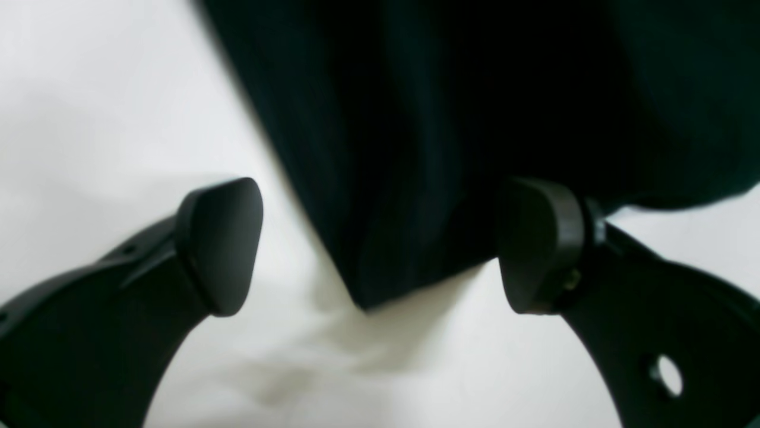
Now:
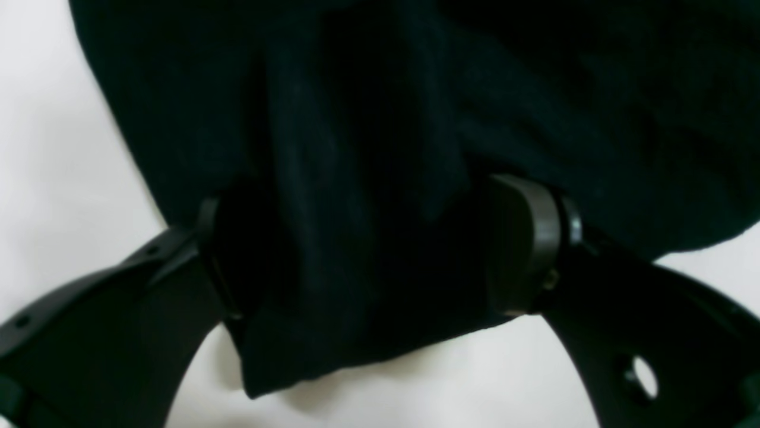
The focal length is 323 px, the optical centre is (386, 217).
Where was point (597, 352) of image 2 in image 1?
on the gripper
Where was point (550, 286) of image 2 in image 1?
on the gripper
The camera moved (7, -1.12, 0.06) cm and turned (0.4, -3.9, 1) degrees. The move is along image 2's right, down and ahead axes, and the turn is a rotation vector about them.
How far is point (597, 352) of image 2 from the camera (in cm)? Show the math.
Same point in image 1: it moves with the camera, so can't triangulate
Estimated depth ≈ 6.8 cm
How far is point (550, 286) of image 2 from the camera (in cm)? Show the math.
Same point in image 1: it moves with the camera, so can't triangulate
Estimated depth ≈ 7.5 cm
